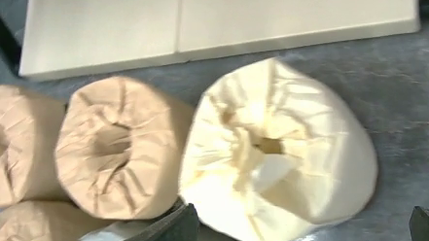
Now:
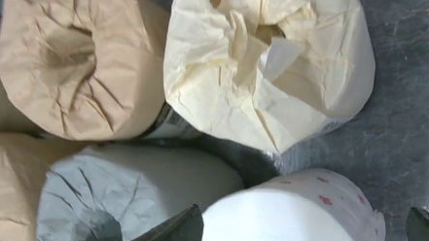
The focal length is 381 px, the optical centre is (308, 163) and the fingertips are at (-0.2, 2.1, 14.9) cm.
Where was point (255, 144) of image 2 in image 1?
out of view
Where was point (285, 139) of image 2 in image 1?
[274, 240]
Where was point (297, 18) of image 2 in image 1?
[293, 137]
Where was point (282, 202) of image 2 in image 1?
out of view
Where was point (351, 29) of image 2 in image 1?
[338, 150]
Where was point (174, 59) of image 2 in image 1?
[190, 161]
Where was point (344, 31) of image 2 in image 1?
[332, 151]
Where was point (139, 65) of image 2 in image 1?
[163, 160]
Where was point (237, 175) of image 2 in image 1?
out of view
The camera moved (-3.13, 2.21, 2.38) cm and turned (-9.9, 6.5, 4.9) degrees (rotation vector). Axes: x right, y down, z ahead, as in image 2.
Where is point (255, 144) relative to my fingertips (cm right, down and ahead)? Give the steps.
In image 1: out of view, so can't triangulate
Estimated depth ~ 21.0 cm
Right of the camera = (x - centre x) * depth / focal length = (255 - 308) * 21.0 / 381 = -2.9 cm
Down from the camera = (y - centre y) * depth / focal length = (144 - 163) * 21.0 / 381 = -1.0 cm
From the fingertips = (right, down, depth) - fingertips = (-2.9, -1.0, 21.0) - (-0.2, 2.1, 14.9) = (-2.7, -3.1, 6.1) cm
Between the fingers? no
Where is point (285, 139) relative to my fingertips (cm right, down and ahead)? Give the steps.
In image 1: (274, 240)
Lens distortion: small
With the camera's turn undone = (274, 240) rotated by (9.9, -6.5, -4.9) degrees = (235, 178)
Disparity in x = 235 - 285 = -50 px
Pixels from centre = 235 - 308 = -73 px
Depth = (focal length * move right - pixels from centre * move ahead) / disparity = (381 * (-3.13) - (-73) * 2.38) / (-50) = (-1192.53 - (-173.74)) / (-50) = -1018.79 / (-50) = 20.4 cm
Right of the camera = (x - centre x) * depth / focal length = (285 - 308) * 20.4 / 381 = -1.2 cm
Down from the camera = (y - centre y) * depth / focal length = (139 - 163) * 20.4 / 381 = -1.3 cm
From the fingertips = (right, down, depth) - fingertips = (-1.2, -1.3, 20.4) - (-0.2, 2.1, 14.9) = (-1.0, -3.4, 5.5) cm
Between the fingers? no
